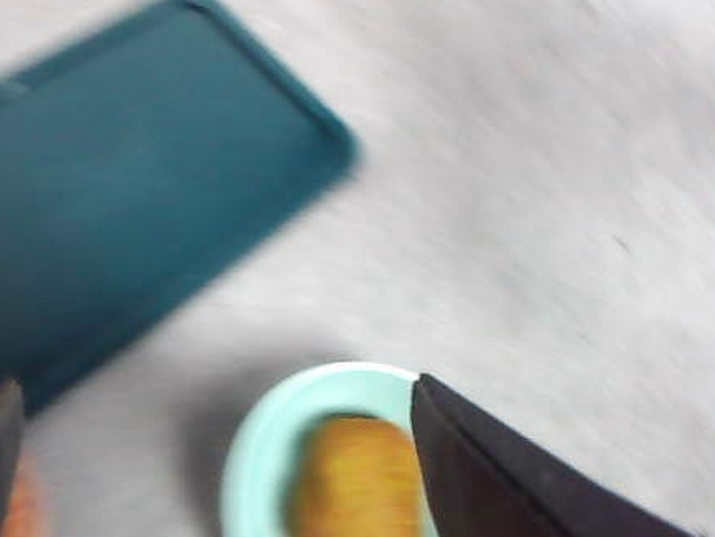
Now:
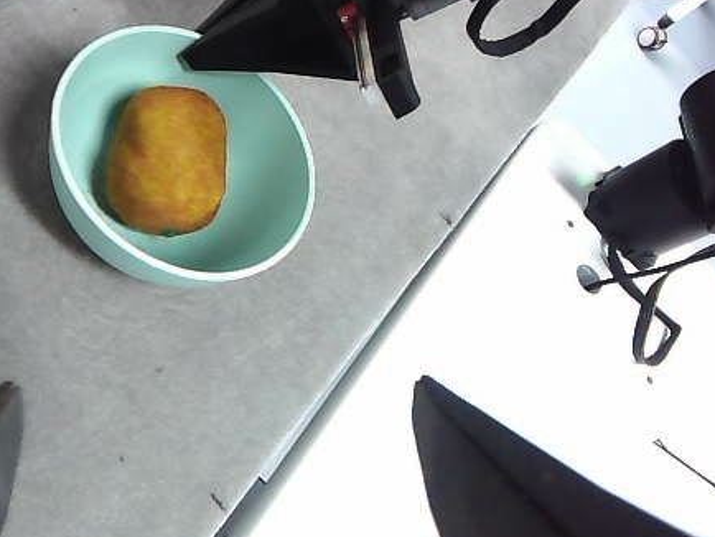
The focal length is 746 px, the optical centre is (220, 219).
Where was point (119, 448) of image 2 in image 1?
out of view
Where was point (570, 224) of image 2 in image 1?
out of view
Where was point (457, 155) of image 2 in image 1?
[712, 438]
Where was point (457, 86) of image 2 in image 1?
[707, 343]
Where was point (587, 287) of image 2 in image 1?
out of view
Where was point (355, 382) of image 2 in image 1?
out of view
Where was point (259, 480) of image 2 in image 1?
out of view
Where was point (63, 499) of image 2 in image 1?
out of view
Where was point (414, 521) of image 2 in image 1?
out of view
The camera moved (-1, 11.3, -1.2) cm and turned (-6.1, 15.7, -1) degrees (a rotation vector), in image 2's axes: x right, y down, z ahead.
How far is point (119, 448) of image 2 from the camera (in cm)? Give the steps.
Match in image 1: out of view, so can't triangulate
Depth by eye ~ 31.0 cm
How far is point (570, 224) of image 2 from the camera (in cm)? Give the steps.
Match in image 1: out of view, so can't triangulate
Depth by eye ~ 48.7 cm
